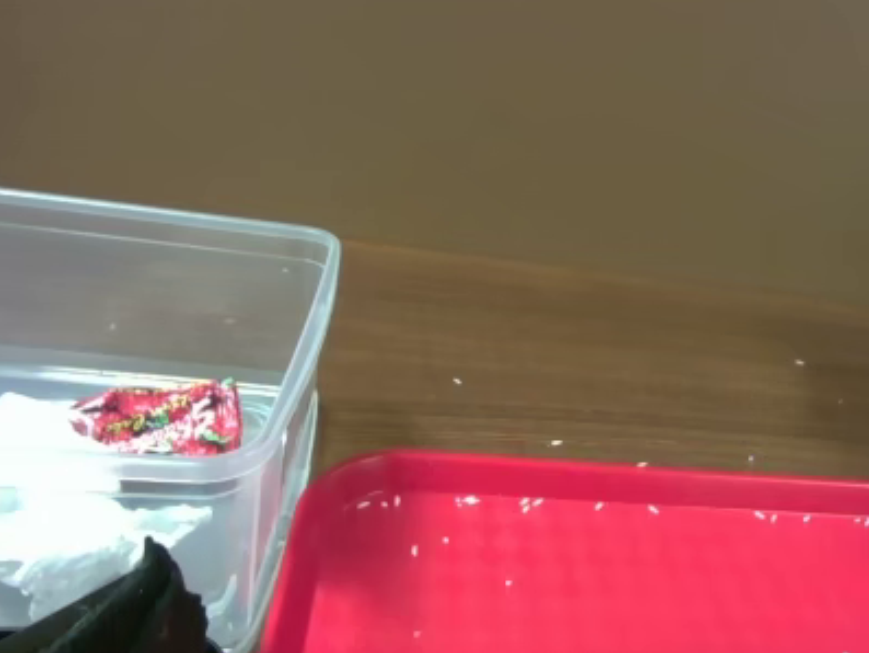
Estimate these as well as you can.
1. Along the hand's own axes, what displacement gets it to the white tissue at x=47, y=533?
6.3 inches to the left / 3.3 inches down / 4.2 inches forward
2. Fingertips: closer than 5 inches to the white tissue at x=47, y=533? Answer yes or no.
No
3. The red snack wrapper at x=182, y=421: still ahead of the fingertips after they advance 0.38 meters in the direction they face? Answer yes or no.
No
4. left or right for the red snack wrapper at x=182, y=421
Left
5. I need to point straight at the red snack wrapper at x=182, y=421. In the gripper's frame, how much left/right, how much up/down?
6.7 inches to the left / 4.2 inches down
